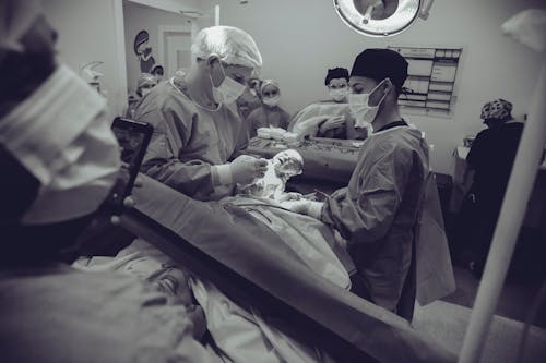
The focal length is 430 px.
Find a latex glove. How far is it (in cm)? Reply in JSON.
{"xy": [304, 207], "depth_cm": 164.5}
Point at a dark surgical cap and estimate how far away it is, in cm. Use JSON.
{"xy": [381, 67], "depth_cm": 161.2}
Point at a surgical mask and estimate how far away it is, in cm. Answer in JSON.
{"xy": [364, 108], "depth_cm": 166.1}
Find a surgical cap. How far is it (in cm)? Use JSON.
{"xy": [227, 46], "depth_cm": 159.4}
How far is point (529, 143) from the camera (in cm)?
71.8
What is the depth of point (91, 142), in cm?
72.2
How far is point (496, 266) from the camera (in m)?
0.759
